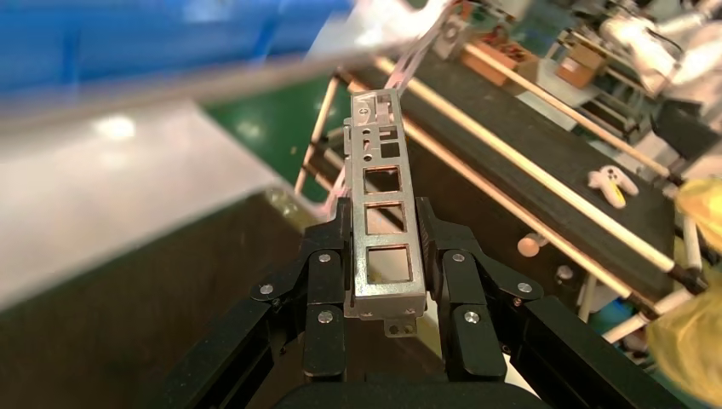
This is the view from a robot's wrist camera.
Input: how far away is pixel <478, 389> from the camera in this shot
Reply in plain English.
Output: Seen from the camera, pixel <478, 389> lies at a depth of 71 mm.
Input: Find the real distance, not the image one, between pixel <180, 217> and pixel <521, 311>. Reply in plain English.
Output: In the real scene, pixel <180, 217> and pixel <521, 311> are separated by 490 mm, point to point.
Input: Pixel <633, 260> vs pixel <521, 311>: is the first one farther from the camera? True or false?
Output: True.
